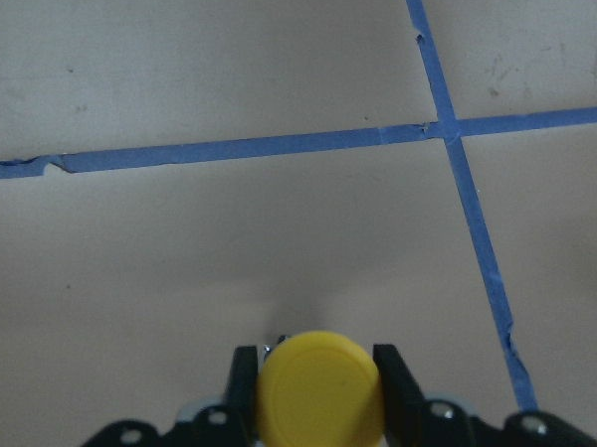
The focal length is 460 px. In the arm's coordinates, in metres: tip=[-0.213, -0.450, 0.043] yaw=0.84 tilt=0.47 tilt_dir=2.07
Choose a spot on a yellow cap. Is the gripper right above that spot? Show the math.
Yellow cap: pixel (319, 392)
Where the gripper would land: (314, 374)
Error right in the image ≈ -0.004 m
Error up in the image ≈ -0.005 m
Image right, in the arm's axes = (cos(yaw), sin(yaw)) = (cos(0.84), sin(0.84)) = (0.667, 0.745)
Image up, in the arm's axes = (-sin(yaw), cos(yaw)) = (-0.745, 0.667)
Move = error right × image right + error up × image up = -0.004 × (0.667, 0.745) + (-0.005) × (-0.745, 0.667) = (0.001, -0.006) m
Goal = tip + move = (-0.213, -0.450) + (0.001, -0.006) = (-0.212, -0.456) m
Length of the move = √(0.001² + (-0.006)²) = 0.006 m
Lined up (within 0.02 m)? 0.006 < 0.02, so yes
